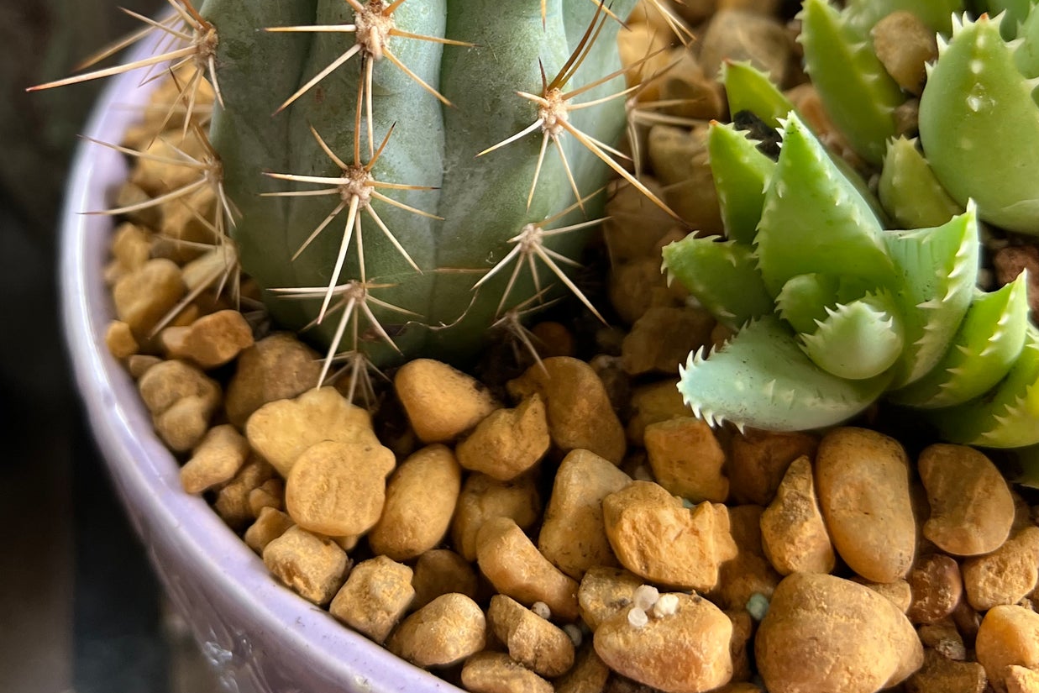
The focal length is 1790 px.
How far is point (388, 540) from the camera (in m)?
0.17
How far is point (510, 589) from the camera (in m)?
0.17
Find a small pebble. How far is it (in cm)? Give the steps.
Location: (867, 501)
Edges: (847, 427), (888, 581)
Apparent span = √((888 - 847)² + (581 - 427)²) = 159 px
Real span ≈ 1.5 cm
Depth = focal length × real span / apparent span = 1790 × 1.5 / 159 = 16.9 cm
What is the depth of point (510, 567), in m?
0.17
